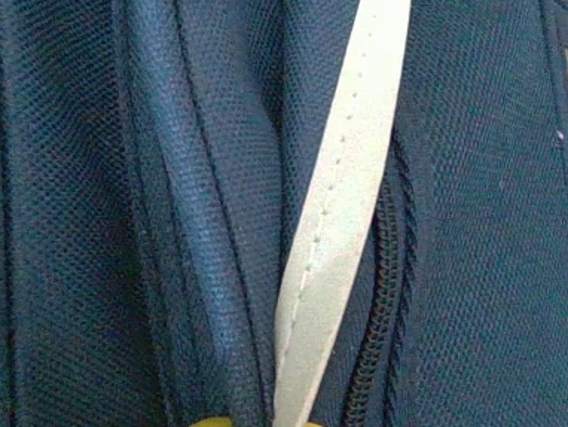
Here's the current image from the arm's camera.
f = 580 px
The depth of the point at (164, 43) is 3 in.
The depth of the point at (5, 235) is 4 in.
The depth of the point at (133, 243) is 4 in.
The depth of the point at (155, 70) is 3 in.
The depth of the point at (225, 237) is 3 in.
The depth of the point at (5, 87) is 4 in.
